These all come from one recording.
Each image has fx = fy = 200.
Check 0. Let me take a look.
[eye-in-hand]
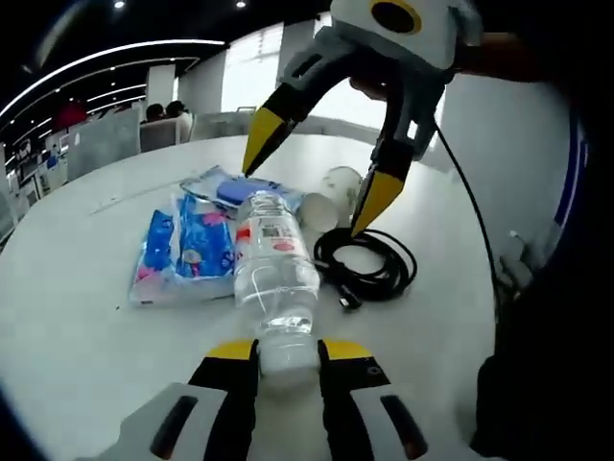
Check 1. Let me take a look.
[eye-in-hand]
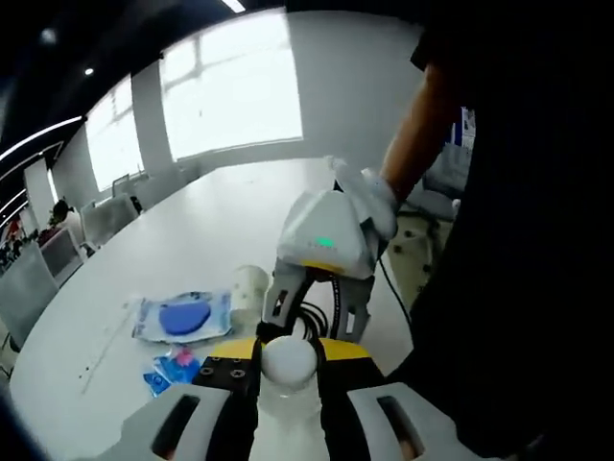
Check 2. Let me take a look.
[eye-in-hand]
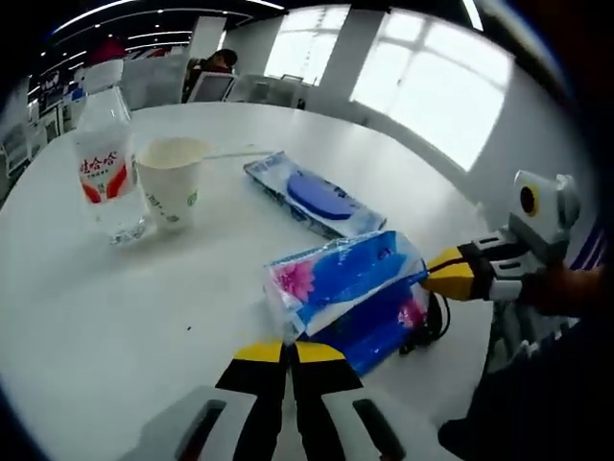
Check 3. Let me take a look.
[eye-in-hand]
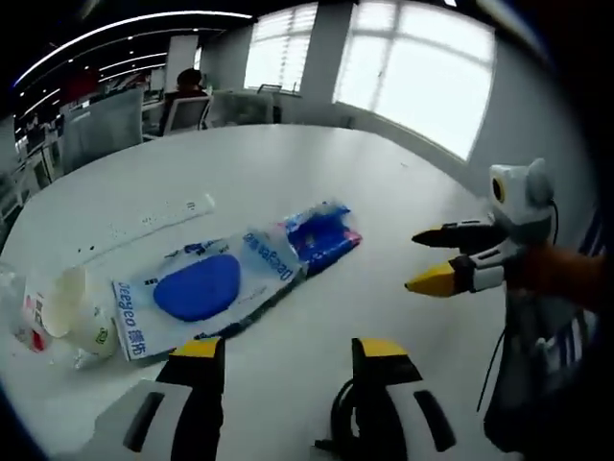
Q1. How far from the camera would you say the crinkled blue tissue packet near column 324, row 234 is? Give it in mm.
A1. From the lens, the crinkled blue tissue packet near column 324, row 234 is about 297 millimeters away.

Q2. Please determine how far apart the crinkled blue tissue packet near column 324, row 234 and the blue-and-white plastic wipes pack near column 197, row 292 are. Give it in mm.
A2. The 3D distance between the crinkled blue tissue packet near column 324, row 234 and the blue-and-white plastic wipes pack near column 197, row 292 comes to 191 millimeters.

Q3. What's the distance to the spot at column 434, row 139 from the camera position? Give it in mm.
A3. From where the picture was taken, the spot at column 434, row 139 is about 1450 millimeters away.

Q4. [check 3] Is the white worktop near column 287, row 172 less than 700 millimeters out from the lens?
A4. yes

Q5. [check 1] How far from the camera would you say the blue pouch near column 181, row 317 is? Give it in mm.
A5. Seen from the camera, the blue pouch near column 181, row 317 lies at a depth of 331 millimeters.

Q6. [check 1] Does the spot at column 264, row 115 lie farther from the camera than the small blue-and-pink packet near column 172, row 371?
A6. yes

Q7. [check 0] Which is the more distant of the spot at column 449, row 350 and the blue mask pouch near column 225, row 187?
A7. Out of the spot at column 449, row 350 and the blue mask pouch near column 225, row 187, the one further from the camera is the blue mask pouch near column 225, row 187.

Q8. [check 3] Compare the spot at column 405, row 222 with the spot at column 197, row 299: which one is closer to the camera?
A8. Comparing the spot at column 405, row 222 and the spot at column 197, row 299, the smaller distance from the camera belongs to the spot at column 197, row 299.

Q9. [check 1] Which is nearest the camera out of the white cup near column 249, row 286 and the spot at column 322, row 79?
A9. Between the white cup near column 249, row 286 and the spot at column 322, row 79, the one that comes first in depth is the white cup near column 249, row 286.

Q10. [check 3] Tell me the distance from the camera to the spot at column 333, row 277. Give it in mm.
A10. The distance from the camera to the spot at column 333, row 277 comes out to 262 millimeters.

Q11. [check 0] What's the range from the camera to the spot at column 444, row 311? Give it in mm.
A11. The spot at column 444, row 311 has a depth from the camera of 160 millimeters.

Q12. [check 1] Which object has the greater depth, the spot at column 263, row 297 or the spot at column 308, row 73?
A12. Of the spot at column 263, row 297 and the spot at column 308, row 73, the one with the larger depth is the spot at column 308, row 73.

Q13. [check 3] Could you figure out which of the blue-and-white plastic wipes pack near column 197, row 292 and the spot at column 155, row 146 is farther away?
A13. Checking the blue-and-white plastic wipes pack near column 197, row 292 against the spot at column 155, row 146, the farther from the camera turns out to be the spot at column 155, row 146.

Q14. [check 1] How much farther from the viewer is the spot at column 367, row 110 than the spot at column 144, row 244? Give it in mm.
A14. The front-to-back separation from the spot at column 144, row 244 back to the spot at column 367, row 110 is 917 millimeters.

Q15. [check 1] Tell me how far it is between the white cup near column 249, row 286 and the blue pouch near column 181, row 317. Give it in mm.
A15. The distance separating the white cup near column 249, row 286 and the blue pouch near column 181, row 317 is roughly 164 millimeters.

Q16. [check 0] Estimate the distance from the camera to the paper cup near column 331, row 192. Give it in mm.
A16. From where the picture was taken, the paper cup near column 331, row 192 is about 230 millimeters away.

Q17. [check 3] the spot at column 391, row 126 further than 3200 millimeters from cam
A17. no

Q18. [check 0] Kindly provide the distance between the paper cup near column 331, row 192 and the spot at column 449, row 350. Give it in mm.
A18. Between the paper cup near column 331, row 192 and the spot at column 449, row 350, the distance is 209 millimeters.

